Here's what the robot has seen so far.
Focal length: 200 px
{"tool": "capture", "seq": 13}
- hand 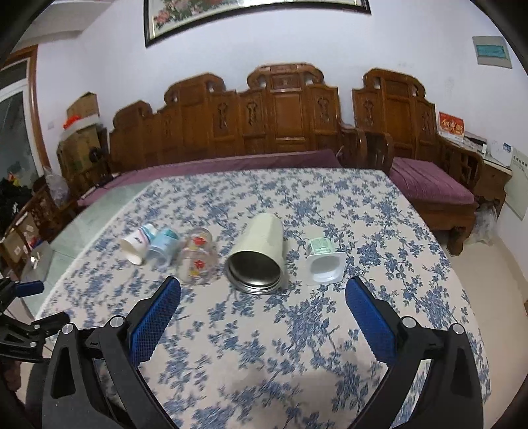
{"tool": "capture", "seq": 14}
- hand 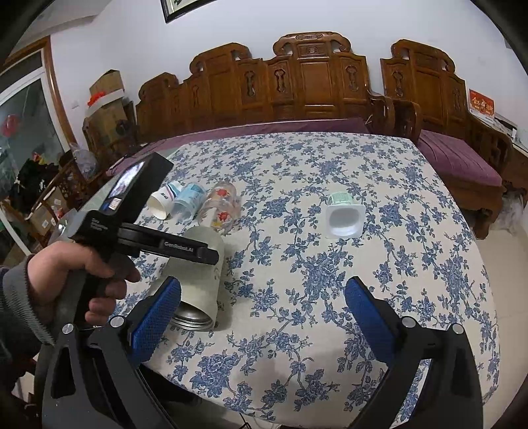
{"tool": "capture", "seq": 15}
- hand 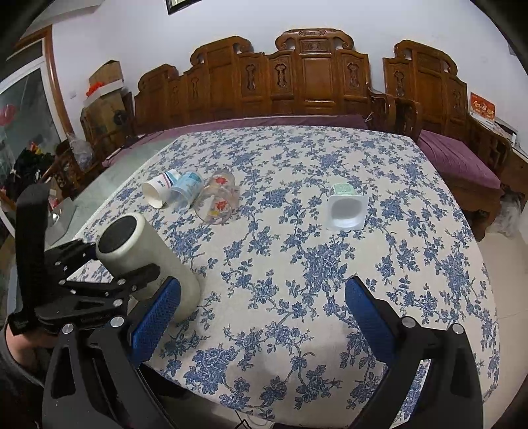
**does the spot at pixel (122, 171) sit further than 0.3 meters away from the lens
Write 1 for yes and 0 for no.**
1

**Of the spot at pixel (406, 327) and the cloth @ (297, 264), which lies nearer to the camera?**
Looks like the spot at pixel (406, 327).

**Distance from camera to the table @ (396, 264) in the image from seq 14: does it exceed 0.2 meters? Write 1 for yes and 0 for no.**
1

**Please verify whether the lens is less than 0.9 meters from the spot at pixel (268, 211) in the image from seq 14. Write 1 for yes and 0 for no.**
1

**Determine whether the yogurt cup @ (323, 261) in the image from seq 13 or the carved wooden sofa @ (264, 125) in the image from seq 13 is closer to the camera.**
I'd say the yogurt cup.

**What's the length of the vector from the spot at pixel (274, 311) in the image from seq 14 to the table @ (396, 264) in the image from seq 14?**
Around 0.194 meters.

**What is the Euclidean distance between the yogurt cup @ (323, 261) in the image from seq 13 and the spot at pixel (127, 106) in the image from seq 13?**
I'd say 2.079 meters.

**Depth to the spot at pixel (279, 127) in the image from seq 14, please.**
Approximately 1.145 meters.

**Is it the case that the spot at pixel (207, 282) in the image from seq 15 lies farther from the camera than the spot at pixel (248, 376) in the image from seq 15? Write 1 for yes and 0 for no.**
1

